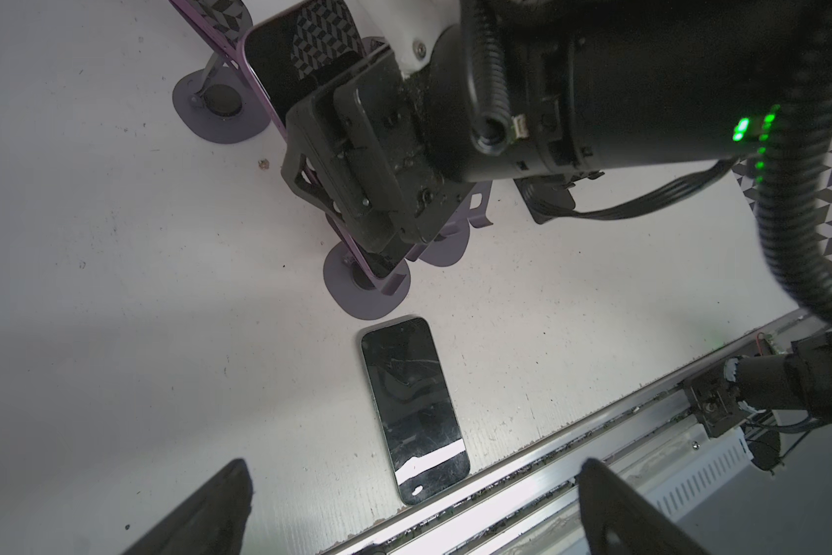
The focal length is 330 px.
Input: How far ahead of the fingertips is the grey phone stand at pixel <362, 296>, measured along the gripper's pointing direction?
Output: 220 millimetres
Input: gripper to the grey phone stand at pixel <362, 296>: go left or go right?
Output: Left
